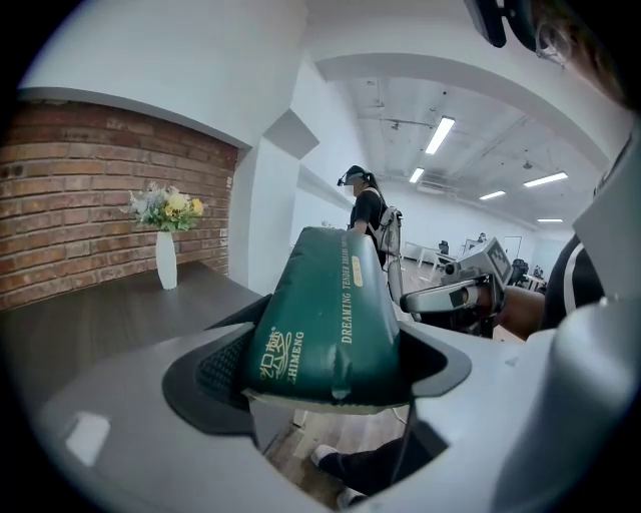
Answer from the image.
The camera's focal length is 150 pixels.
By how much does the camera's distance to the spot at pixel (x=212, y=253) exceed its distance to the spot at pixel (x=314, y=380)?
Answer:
696 millimeters
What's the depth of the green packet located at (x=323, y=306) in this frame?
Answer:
97 millimeters
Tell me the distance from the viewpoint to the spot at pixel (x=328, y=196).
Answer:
2124 millimeters
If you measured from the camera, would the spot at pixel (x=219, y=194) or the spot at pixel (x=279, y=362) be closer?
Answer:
the spot at pixel (x=279, y=362)
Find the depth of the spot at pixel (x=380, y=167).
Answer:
4279 millimeters
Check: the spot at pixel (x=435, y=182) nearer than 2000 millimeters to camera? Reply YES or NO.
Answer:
NO
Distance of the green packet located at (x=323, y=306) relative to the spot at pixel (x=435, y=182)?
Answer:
5965 millimeters
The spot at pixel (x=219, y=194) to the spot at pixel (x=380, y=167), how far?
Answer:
4968 millimeters
